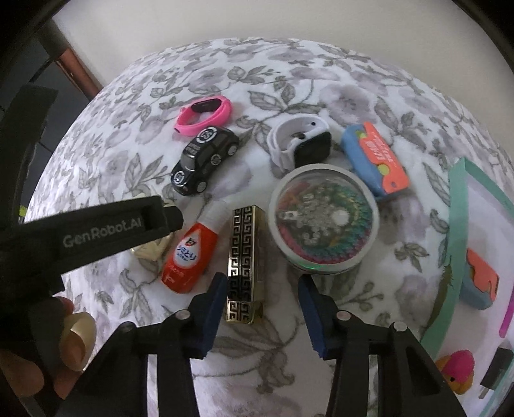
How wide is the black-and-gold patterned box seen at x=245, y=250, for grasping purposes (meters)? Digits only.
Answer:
0.025
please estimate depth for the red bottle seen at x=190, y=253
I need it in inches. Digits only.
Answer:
5.1
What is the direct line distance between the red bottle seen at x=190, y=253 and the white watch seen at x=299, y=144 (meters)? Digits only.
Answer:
0.108
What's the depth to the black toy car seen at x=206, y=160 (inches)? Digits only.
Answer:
6.1
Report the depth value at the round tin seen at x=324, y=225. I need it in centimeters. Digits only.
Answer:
11.2
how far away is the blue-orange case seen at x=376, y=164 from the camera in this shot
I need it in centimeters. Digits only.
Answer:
12.9
